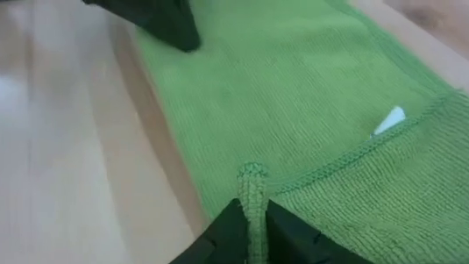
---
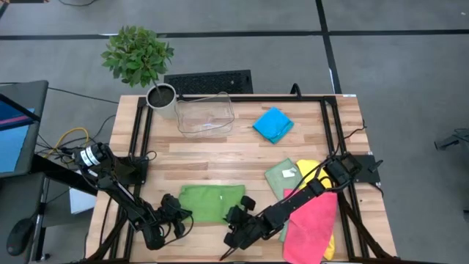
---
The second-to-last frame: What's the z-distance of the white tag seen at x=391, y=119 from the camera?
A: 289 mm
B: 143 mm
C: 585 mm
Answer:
B
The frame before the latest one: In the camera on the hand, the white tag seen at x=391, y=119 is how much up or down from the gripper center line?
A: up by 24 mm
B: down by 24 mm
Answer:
A
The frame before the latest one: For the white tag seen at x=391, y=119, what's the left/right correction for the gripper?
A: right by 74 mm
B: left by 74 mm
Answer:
A
